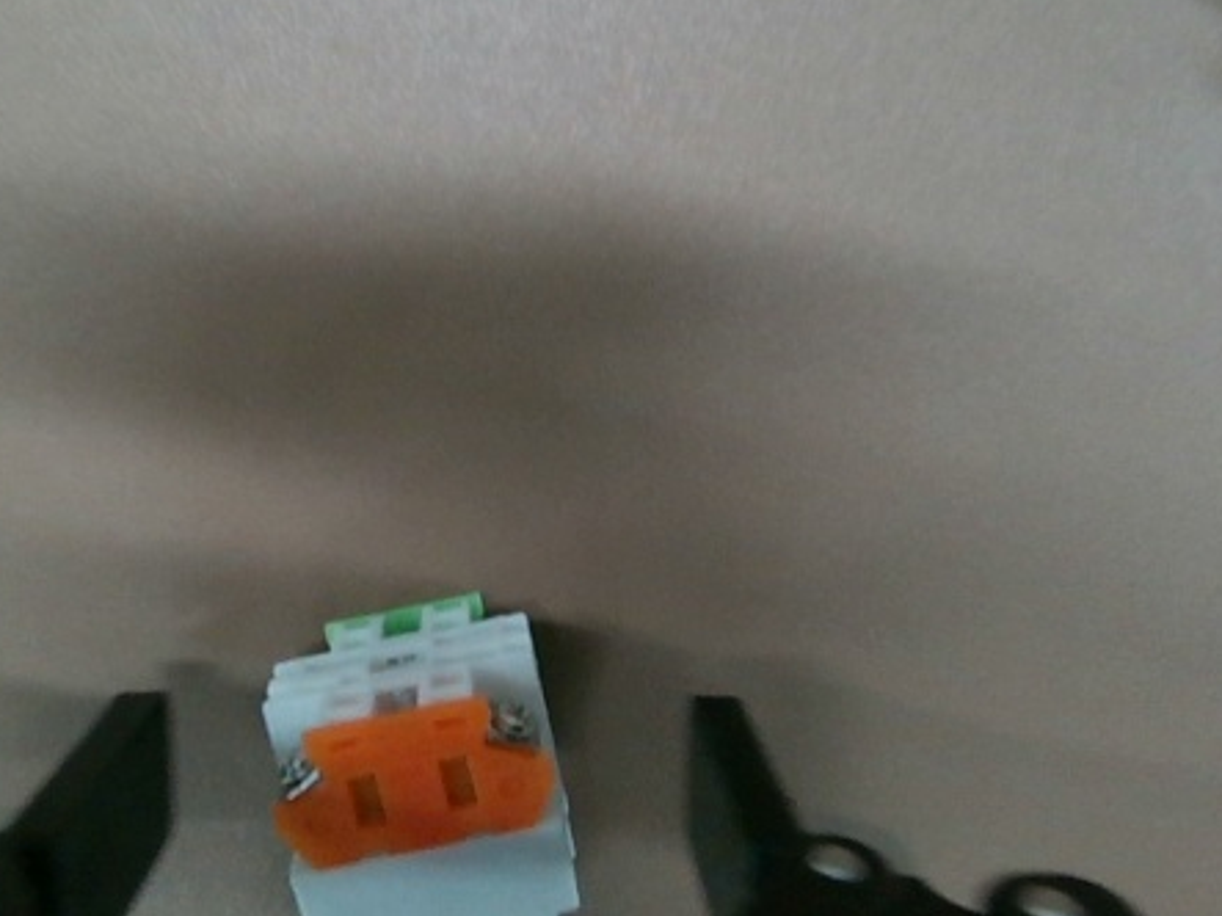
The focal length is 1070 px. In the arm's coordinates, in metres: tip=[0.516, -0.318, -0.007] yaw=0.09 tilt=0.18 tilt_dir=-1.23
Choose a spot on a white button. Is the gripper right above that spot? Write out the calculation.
White button: pixel (417, 801)
Going straight down, the gripper lands at: (429, 736)
Offset right in the image ≈ -0.002 m
Offset up in the image ≈ 0.004 m
Image right, in the arm's axes = (cos(yaw), sin(yaw)) = (cos(0.09), sin(0.09)) = (0.996, 0.090)
Image up, in the arm's axes = (-sin(yaw), cos(yaw)) = (-0.090, 0.996)
Move = offset right · image right + offset up · image up = -0.002 · (0.996, 0.090) + 0.004 · (-0.090, 0.996) = (-0.002, 0.004) m
Target = tip + move = (0.516, -0.318) + (-0.002, 0.004) = (0.514, -0.314) m
Length of the move = √((-0.002)² + 0.004²) = 0.004 m
Lined up (within 0.02 m)? 0.004 < 0.02, so yes
